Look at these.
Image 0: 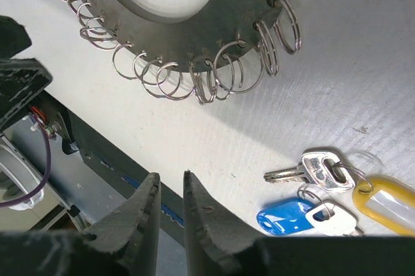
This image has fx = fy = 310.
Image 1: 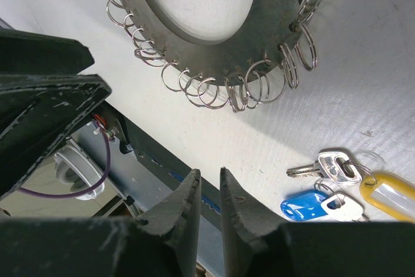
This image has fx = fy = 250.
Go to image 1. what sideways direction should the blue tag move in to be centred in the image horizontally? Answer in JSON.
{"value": "left"}
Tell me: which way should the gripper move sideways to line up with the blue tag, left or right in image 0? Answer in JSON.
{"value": "right"}
